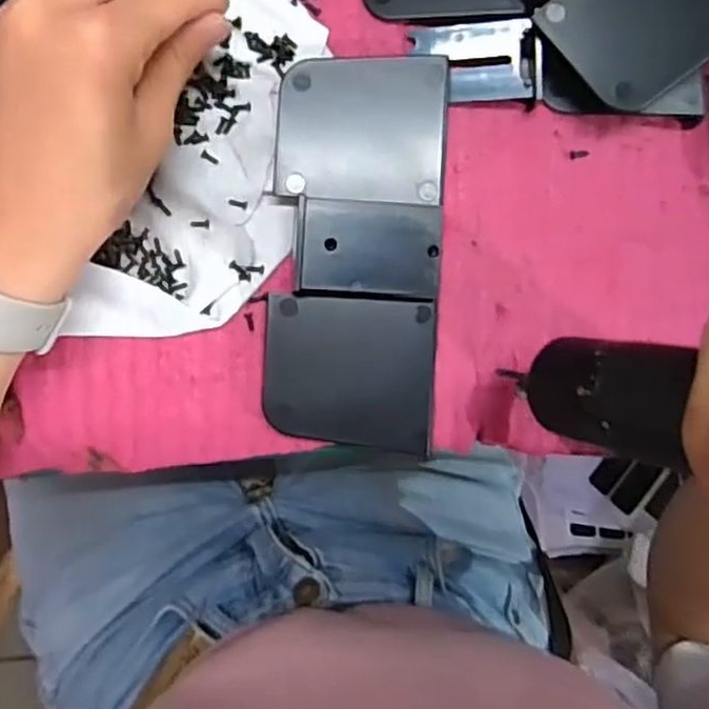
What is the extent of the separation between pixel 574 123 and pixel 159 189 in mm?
191

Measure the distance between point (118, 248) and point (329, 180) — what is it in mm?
95

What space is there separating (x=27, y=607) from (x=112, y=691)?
129 mm

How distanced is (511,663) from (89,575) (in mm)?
321

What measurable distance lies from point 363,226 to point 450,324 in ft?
0.220

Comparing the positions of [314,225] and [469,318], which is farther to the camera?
[469,318]

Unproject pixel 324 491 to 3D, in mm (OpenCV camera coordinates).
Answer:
(-23, 97, 547)

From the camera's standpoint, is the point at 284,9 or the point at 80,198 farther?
the point at 284,9

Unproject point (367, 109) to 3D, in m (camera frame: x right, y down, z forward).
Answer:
(0.005, -0.104, 0.300)

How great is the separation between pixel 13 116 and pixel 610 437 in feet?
0.684

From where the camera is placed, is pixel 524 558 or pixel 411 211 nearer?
pixel 411 211

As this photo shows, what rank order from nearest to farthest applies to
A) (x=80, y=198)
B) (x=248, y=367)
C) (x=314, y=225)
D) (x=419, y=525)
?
(x=80, y=198) < (x=314, y=225) < (x=248, y=367) < (x=419, y=525)

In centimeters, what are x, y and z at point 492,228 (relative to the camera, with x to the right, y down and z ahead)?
(6.2, -5.8, 33.0)

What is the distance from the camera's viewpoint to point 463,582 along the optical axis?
487mm

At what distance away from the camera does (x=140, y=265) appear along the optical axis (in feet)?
1.007

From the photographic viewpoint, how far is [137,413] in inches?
12.36

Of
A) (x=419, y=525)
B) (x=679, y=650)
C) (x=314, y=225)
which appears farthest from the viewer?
(x=419, y=525)

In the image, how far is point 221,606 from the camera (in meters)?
0.458

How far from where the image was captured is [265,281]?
0.315 meters

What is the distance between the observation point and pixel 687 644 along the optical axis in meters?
0.364

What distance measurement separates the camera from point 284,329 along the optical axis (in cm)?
30.6

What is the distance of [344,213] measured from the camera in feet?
0.941

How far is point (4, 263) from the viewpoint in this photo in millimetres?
240
